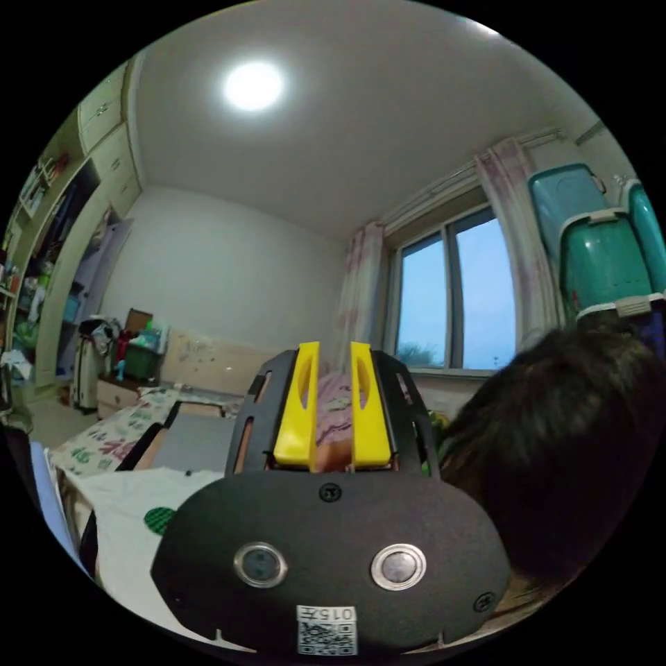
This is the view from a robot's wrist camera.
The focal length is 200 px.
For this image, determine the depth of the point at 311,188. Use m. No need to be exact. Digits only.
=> 2.83
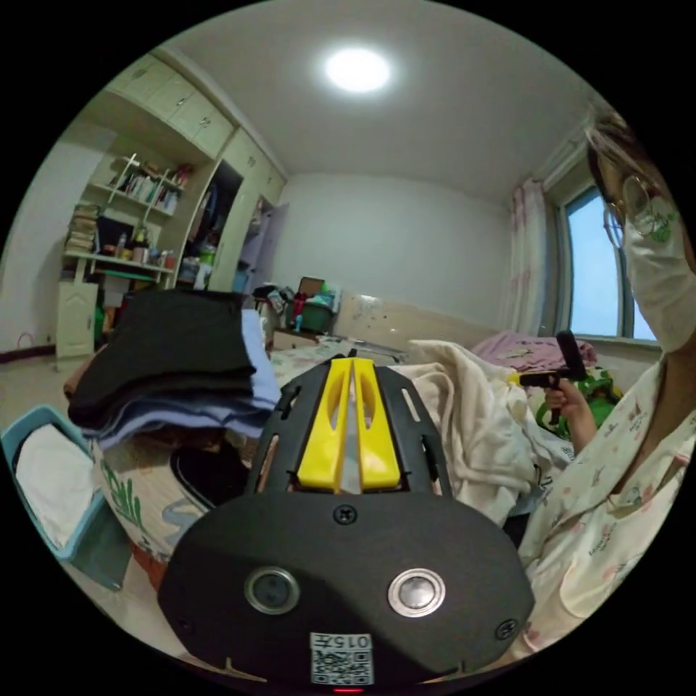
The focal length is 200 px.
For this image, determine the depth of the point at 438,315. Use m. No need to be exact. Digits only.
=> 3.34
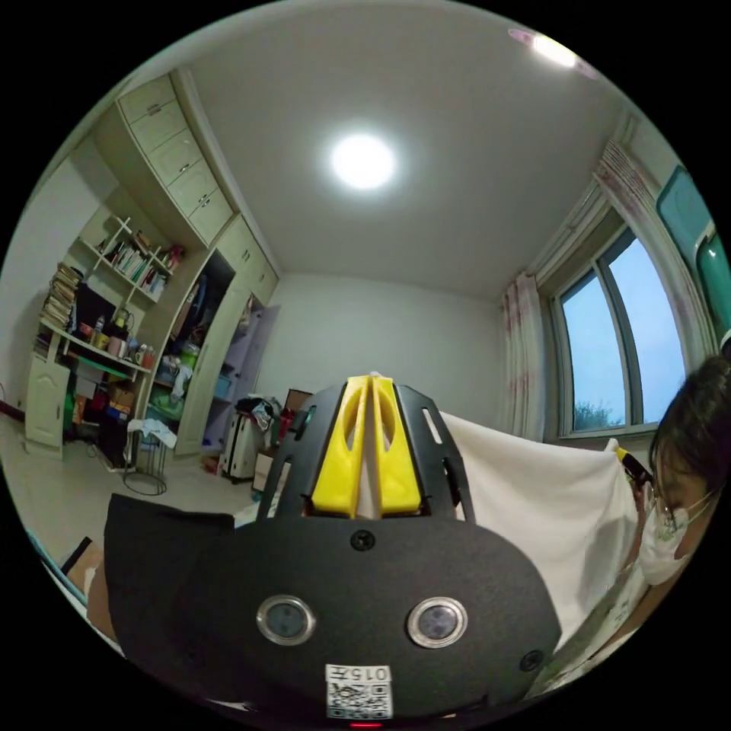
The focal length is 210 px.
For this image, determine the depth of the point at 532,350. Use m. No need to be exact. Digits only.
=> 2.79
